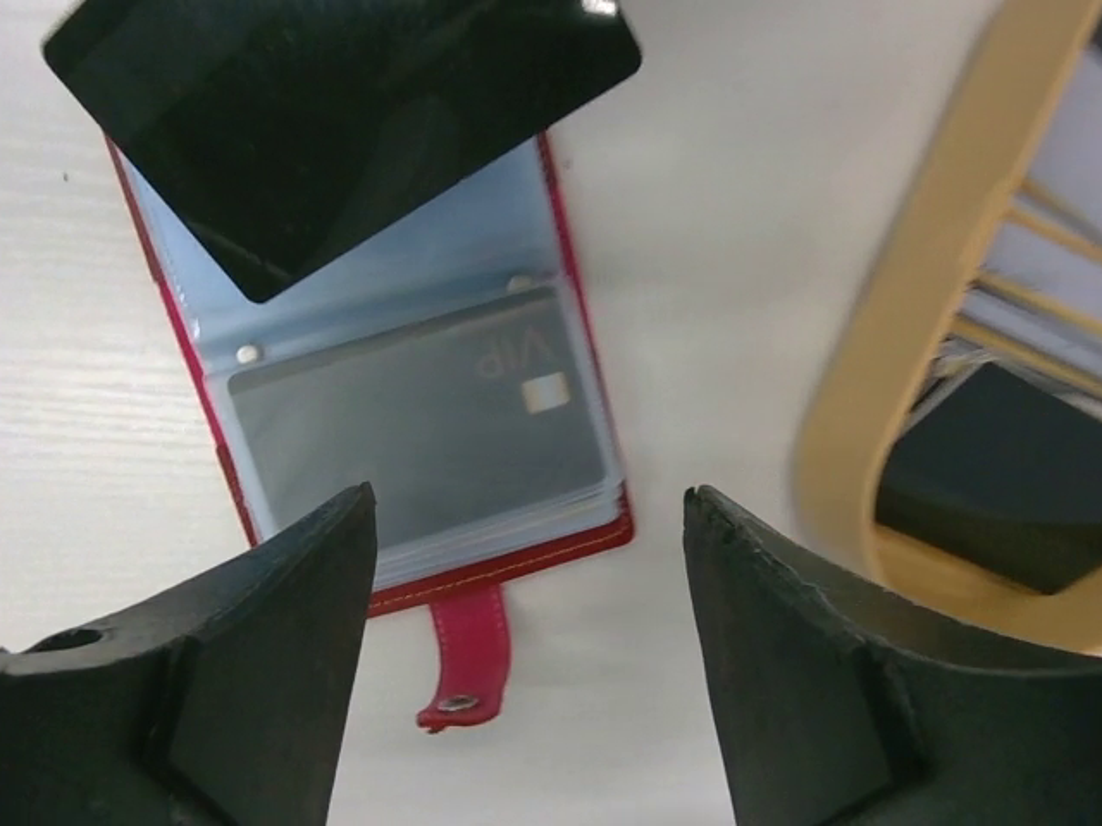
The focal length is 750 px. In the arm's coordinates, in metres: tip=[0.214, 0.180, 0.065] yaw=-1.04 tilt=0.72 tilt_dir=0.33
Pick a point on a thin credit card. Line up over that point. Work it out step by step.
Thin credit card: pixel (434, 412)
Spot straight below the gripper: (500, 449)
Gap right in the image ≈ -0.017 m
Gap up in the image ≈ 0.010 m
Image right, in the arm's axes = (cos(yaw), sin(yaw)) = (cos(-1.04), sin(-1.04)) = (0.506, -0.862)
Image up, in the arm's axes = (-sin(yaw), cos(yaw)) = (0.862, 0.506)
Move = gap right * image right + gap up * image up = -0.017 * (0.506, -0.862) + 0.010 * (0.862, 0.506) = (0.000, 0.020) m
Goal = tip + move = (0.214, 0.180) + (0.000, 0.020) = (0.214, 0.200) m
Length of the move = sqrt(0.000^2 + 0.020^2) = 0.02000 m
Lined up to begin with (within 0.02 m)? 0.02000 >= 0.02, so no
